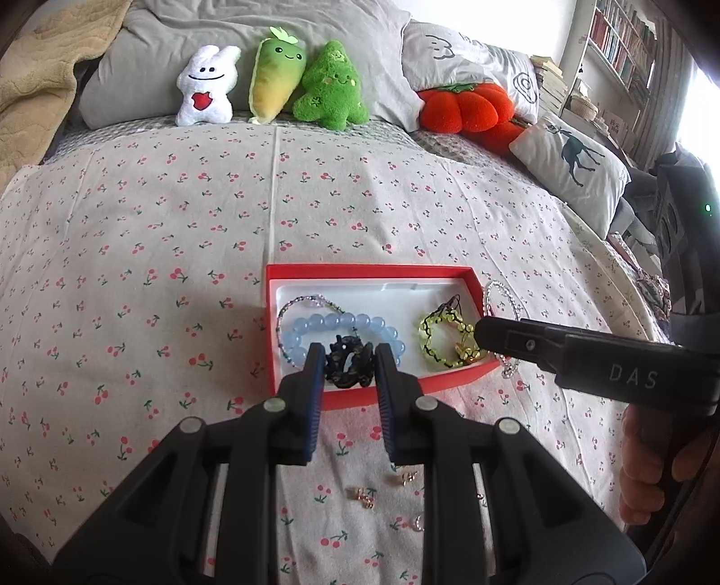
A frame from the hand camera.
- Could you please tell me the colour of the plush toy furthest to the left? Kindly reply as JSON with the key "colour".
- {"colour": "white"}
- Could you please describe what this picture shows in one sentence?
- A gripper holds a dark beaded item over an open box of bracelets on a bed, with plush toys and pillows at the far end.
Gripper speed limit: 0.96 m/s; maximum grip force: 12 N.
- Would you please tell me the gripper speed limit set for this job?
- The gripper speed limit is 0.96 m/s.
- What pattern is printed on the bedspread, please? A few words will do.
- Small red cherries with green leaves
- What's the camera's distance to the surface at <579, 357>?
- about 2.7 inches
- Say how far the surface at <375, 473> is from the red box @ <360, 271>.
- about 5.9 inches
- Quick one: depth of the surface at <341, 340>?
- about 4.9 inches
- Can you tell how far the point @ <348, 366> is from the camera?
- about 4.6 inches
